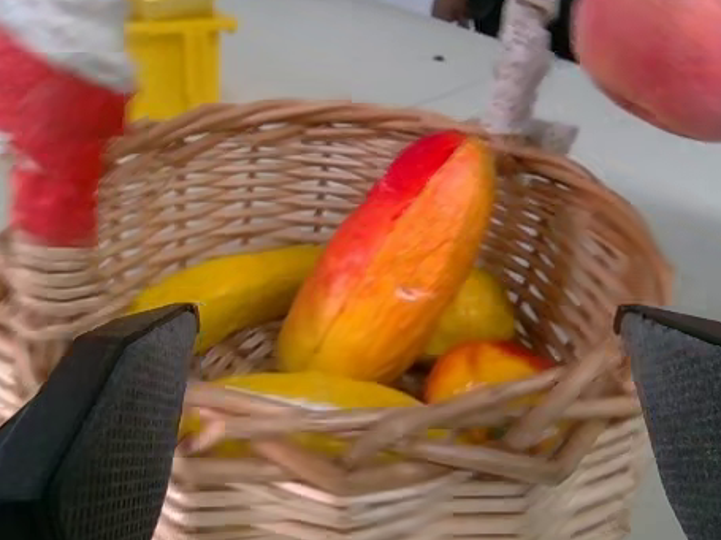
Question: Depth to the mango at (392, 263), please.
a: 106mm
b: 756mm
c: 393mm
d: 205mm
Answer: d

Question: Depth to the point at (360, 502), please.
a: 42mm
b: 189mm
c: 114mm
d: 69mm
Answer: c

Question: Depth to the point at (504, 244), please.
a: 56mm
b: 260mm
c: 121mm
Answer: b

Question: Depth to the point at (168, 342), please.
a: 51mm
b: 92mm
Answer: b

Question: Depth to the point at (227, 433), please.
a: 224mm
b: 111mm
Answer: b

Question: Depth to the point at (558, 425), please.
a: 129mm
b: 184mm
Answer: a

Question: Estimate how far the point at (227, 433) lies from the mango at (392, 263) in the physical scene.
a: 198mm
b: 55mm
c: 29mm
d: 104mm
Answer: d

